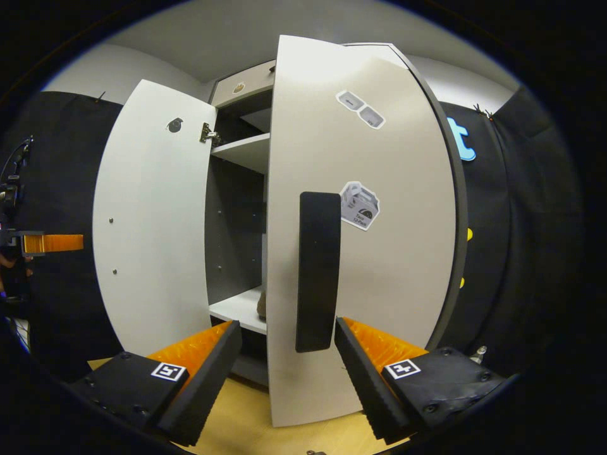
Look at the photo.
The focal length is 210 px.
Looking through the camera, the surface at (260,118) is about 57.4 cm away.
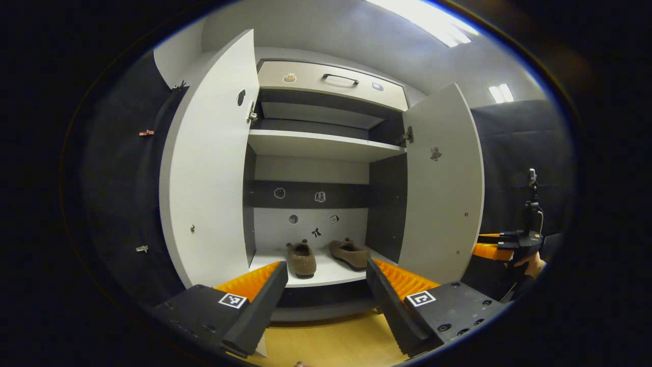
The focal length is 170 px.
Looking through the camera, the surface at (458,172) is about 28.5 cm away.
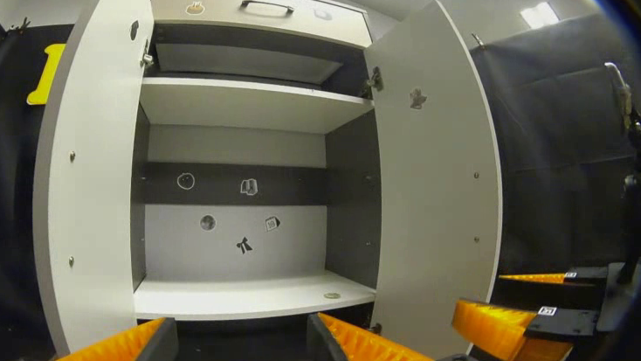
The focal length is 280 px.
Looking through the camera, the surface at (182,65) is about 62.3 cm away.
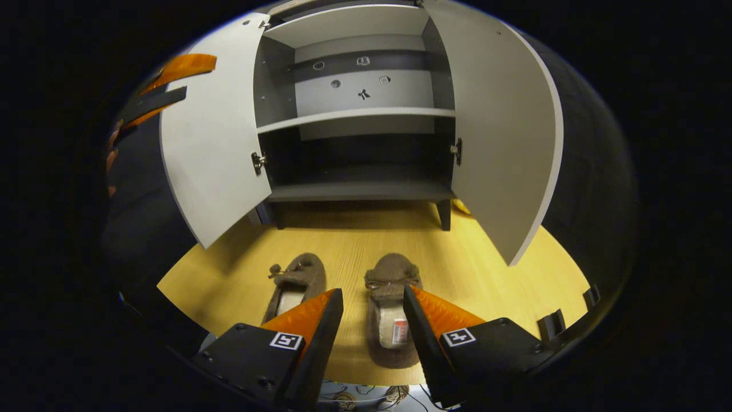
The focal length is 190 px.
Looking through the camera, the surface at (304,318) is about 9.2 cm away.
